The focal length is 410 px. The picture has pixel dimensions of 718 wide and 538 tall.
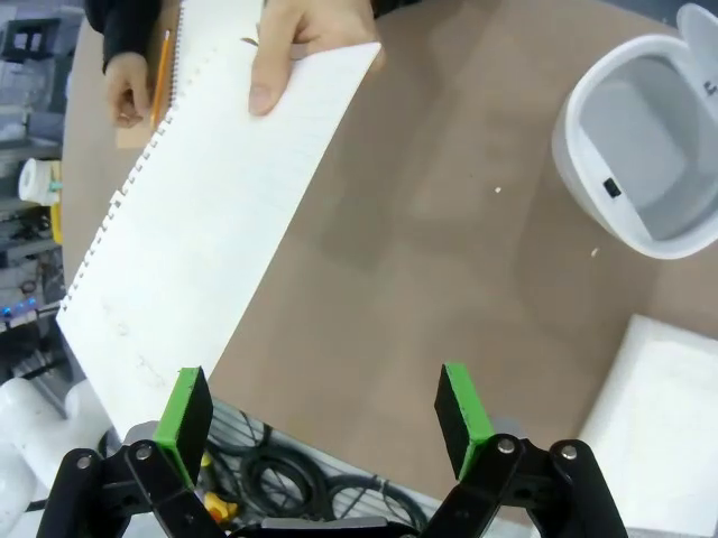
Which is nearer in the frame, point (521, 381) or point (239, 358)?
point (521, 381)

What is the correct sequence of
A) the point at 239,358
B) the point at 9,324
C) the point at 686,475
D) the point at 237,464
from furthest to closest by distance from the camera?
1. the point at 9,324
2. the point at 237,464
3. the point at 239,358
4. the point at 686,475

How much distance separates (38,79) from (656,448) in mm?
2322

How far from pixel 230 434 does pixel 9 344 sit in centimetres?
247.1

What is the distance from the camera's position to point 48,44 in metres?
1.780

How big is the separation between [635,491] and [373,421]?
33.8cm

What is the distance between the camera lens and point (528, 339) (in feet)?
1.255

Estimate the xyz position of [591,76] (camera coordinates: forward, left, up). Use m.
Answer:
(0.195, -0.139, 0.121)

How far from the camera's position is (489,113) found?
1.126 ft

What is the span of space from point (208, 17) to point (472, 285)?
46.1 centimetres

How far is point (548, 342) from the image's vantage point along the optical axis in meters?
0.376

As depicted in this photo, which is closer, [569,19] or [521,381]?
[569,19]

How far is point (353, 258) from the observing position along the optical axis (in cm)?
43.4

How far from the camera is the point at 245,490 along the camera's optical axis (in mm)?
805

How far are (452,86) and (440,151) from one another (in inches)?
2.56

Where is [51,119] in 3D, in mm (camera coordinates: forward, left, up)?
(1918, 1970, 1018)

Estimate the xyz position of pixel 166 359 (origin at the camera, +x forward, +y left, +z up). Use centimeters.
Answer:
(18.4, 9.5, -4.0)

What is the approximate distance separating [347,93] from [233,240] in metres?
0.087

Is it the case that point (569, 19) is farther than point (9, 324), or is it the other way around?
point (9, 324)

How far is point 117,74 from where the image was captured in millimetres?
421

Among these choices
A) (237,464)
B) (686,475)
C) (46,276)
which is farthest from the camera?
(46,276)

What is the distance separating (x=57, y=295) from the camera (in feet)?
7.550

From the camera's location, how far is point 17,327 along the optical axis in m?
2.105
